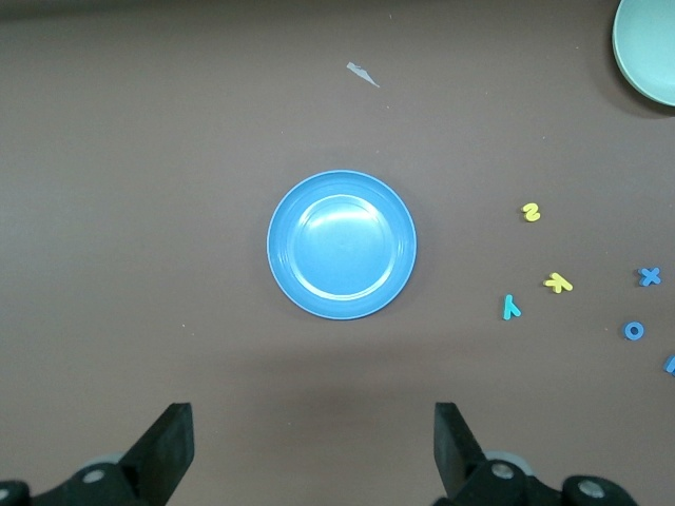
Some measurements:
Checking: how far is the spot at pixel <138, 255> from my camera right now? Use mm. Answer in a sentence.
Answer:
Measured from the camera, the spot at pixel <138, 255> is 575 millimetres away.
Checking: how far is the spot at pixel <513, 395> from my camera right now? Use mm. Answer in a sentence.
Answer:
Measured from the camera, the spot at pixel <513, 395> is 559 millimetres away.
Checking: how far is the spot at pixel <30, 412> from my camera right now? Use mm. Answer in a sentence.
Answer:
Measured from the camera, the spot at pixel <30, 412> is 583 millimetres away.
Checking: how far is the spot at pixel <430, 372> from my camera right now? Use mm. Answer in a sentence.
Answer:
Measured from the camera, the spot at pixel <430, 372> is 563 millimetres away.
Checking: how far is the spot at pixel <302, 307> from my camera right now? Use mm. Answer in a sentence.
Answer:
Measured from the camera, the spot at pixel <302, 307> is 546 millimetres away.
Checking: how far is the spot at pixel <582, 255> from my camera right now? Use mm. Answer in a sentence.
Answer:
Measured from the camera, the spot at pixel <582, 255> is 554 millimetres away.
